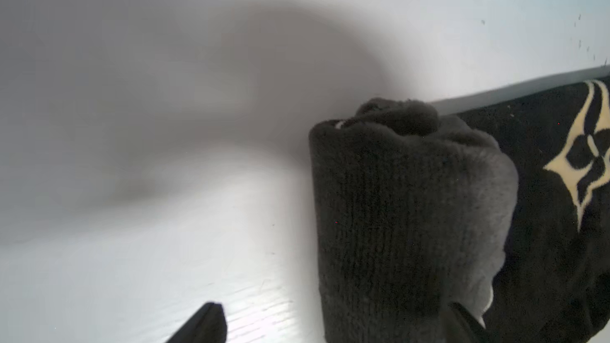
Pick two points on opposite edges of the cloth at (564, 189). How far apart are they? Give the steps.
True span ≈ 25.1 cm
Edges: (551, 89), (584, 342)
Apparent span = √((584 − 551)² + (342 − 89)²) = 255 px
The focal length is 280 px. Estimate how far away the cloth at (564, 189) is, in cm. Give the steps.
Distance from the camera = focal length × true span / apparent span = 280 × 25.1 / 255 = 27.6 cm
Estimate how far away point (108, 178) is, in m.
0.122
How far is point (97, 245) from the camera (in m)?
0.122
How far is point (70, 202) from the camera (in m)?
0.117
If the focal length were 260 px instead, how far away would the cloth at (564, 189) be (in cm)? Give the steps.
Distance from the camera = focal length × true span / apparent span = 260 × 25.1 / 255 = 25.6 cm
